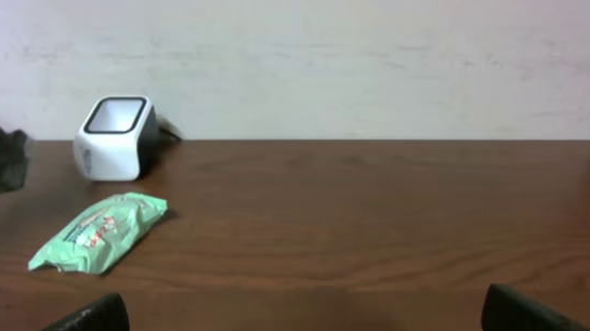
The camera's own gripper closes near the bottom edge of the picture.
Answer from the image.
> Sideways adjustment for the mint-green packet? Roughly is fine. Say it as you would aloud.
Left nineteen centimetres
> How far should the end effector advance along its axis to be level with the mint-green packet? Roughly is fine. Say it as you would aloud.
Twenty-one centimetres
